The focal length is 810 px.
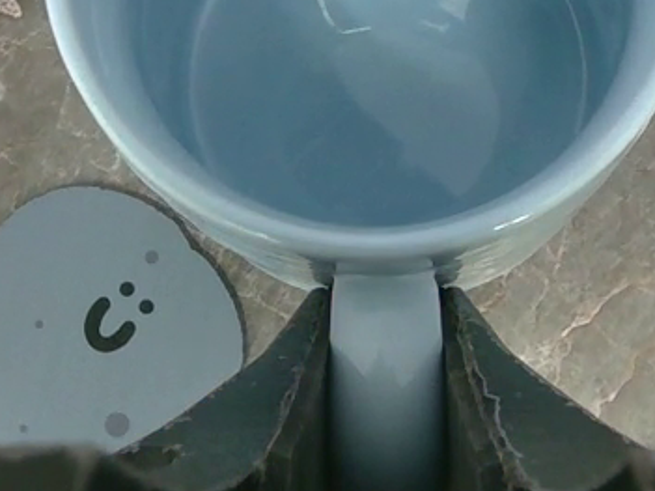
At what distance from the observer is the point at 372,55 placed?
15.9 centimetres

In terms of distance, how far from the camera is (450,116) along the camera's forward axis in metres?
0.156

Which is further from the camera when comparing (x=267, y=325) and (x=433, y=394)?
(x=267, y=325)

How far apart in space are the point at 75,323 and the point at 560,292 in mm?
137

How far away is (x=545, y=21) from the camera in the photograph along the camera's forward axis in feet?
0.493

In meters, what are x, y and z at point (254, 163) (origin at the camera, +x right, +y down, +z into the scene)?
(-0.013, -0.016, 0.155)

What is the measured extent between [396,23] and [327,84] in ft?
0.061

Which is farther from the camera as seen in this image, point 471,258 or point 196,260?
point 196,260

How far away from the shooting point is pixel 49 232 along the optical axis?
23.7 cm

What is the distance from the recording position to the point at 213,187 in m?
0.108

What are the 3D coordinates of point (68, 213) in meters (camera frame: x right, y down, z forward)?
(-0.073, -0.009, 0.236)

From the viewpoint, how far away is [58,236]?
9.31 inches

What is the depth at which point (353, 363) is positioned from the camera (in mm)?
113

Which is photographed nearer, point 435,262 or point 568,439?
point 568,439

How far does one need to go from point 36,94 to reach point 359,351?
0.166 m

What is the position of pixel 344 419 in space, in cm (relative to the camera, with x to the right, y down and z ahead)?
(0.3, 2.4, 11.4)

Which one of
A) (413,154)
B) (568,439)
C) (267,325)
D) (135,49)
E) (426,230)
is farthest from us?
(267,325)

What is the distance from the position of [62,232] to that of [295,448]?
164mm

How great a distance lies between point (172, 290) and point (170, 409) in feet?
0.109

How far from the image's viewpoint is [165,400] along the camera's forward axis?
0.231 meters

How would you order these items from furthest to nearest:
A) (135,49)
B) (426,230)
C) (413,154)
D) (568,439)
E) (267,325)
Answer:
(267,325), (413,154), (135,49), (426,230), (568,439)

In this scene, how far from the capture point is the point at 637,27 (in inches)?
4.61
